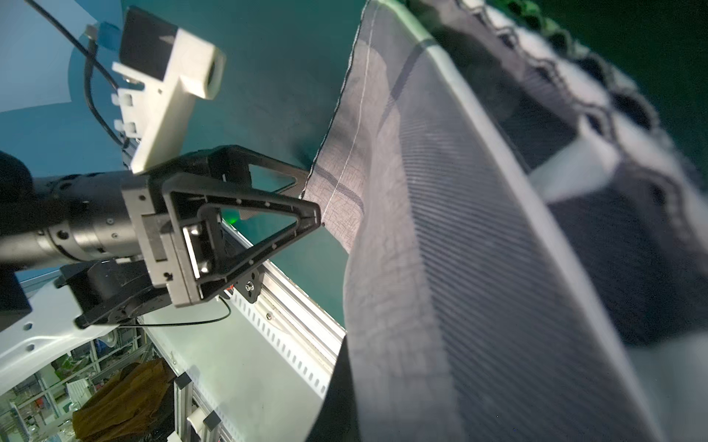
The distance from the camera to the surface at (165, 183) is 12.7 centimetres.
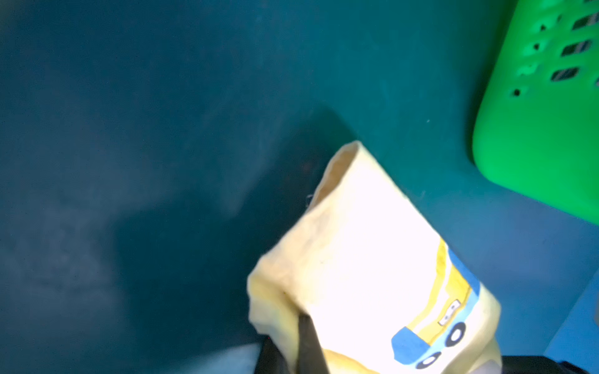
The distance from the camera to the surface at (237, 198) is 7.1 centimetres.
